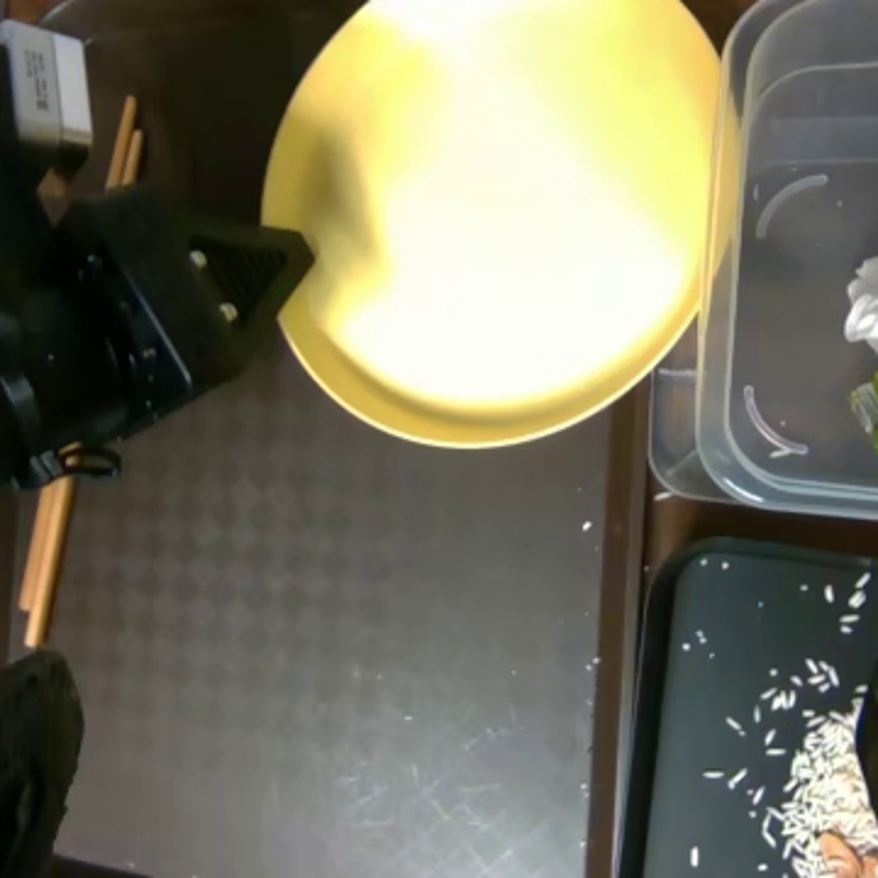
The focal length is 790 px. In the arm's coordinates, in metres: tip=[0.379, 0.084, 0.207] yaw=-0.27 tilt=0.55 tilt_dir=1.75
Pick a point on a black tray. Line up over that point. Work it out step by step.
Black tray: at (728, 596)
Spot straight below the gripper: (603, 562)
Offset right in the image ≈ 0.046 m
Offset up in the image ≈ -0.011 m
Image right, in the arm's axes = (cos(yaw), sin(yaw)) = (cos(-0.27), sin(-0.27)) = (0.964, -0.267)
Image up, in the arm's axes = (-sin(yaw), cos(yaw)) = (0.267, 0.964)
Move = offset right * image right + offset up * image up = 0.046 * (0.964, -0.267) + (-0.011) * (0.267, 0.964) = (0.041, -0.023) m
Goal = tip + move = (0.379, 0.084) + (0.041, -0.023) = (0.420, 0.061) m
Length of the move = sqrt(0.041^2 + (-0.023)^2) = 0.047 m
Already lined up (within 0.02 m)? 0.047 >= 0.02, so no
